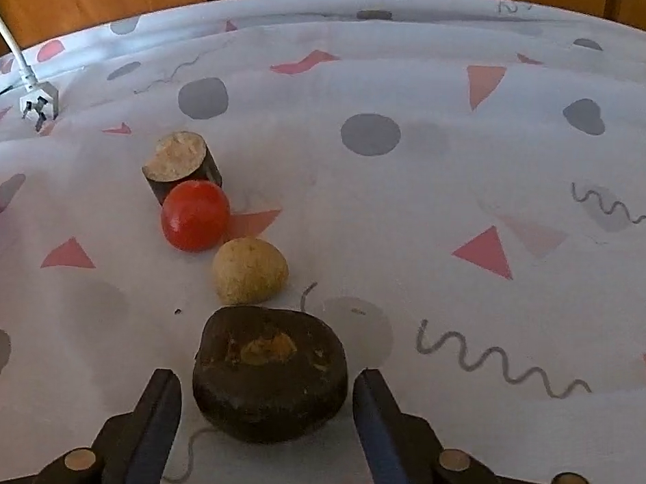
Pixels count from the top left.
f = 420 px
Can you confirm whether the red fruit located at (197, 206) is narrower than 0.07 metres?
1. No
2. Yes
2. Yes
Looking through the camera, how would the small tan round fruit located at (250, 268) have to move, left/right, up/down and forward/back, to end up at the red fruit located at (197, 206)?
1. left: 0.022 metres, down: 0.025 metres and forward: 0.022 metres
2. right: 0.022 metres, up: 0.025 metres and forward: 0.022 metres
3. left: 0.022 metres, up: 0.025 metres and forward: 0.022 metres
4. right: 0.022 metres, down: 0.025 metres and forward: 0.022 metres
3. left: 0.022 metres, up: 0.025 metres and forward: 0.022 metres
